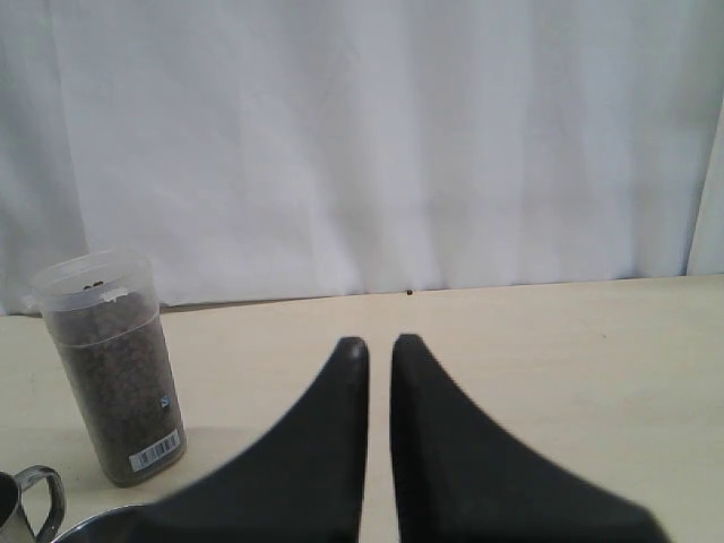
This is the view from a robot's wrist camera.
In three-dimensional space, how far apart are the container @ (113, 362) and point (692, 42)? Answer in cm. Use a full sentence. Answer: Going straight from the container @ (113, 362) to point (692, 42) covers 66.2cm.
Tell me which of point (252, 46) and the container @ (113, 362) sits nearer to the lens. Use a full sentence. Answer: Between point (252, 46) and the container @ (113, 362), the one closer to the camera is the container @ (113, 362).
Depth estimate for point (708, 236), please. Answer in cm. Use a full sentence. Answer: Measured from the camera, point (708, 236) is 69.6cm away.
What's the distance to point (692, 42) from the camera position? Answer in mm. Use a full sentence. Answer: In camera coordinates, point (692, 42) has a depth of 620mm.
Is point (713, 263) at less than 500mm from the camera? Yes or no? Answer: No
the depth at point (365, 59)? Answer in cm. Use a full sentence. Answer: The distance between the lens and point (365, 59) is 62.7cm.
